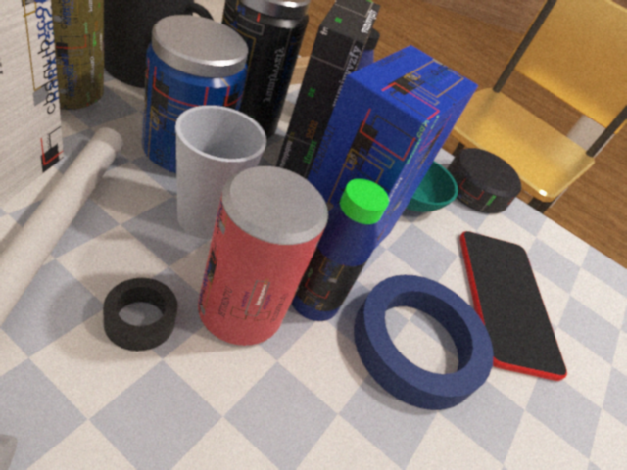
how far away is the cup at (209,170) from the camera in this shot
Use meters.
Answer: 0.353 m
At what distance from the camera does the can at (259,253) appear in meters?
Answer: 0.282 m
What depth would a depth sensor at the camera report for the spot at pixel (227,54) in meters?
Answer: 0.396 m
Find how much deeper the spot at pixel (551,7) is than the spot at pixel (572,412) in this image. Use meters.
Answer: 1.101 m
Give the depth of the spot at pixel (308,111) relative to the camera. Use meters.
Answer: 0.422 m
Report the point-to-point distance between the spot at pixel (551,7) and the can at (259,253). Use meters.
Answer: 1.612 m
